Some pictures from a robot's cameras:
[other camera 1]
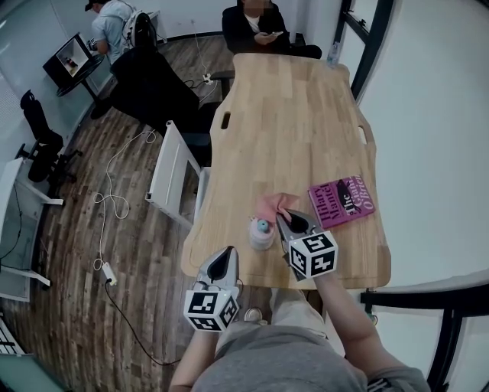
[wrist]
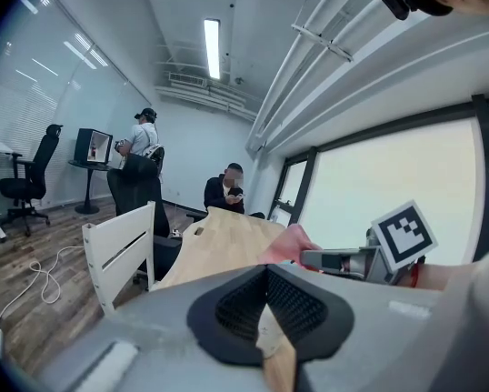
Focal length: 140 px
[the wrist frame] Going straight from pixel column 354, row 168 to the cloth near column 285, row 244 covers 120.2 cm.
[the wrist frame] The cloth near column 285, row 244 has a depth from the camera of 23.6 cm.
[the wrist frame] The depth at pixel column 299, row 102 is 113.2 cm.
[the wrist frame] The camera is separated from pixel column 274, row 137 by 225.2 cm.
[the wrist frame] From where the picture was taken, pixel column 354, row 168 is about 96.8 cm away.
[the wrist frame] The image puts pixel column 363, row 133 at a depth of 83.5 cm.
